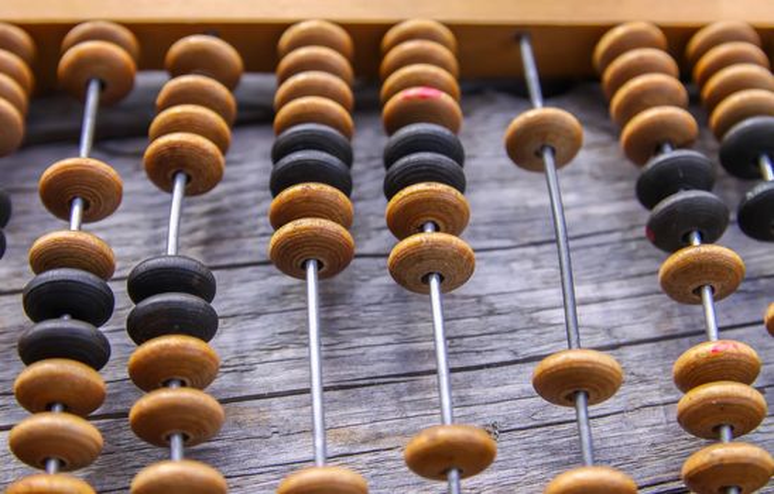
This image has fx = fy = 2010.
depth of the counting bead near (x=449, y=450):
55.6 cm
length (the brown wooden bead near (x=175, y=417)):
2.7 cm
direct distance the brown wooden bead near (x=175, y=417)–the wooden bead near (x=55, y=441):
3.4 cm
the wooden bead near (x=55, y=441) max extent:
2.5 cm
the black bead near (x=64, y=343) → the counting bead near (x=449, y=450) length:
11.7 cm
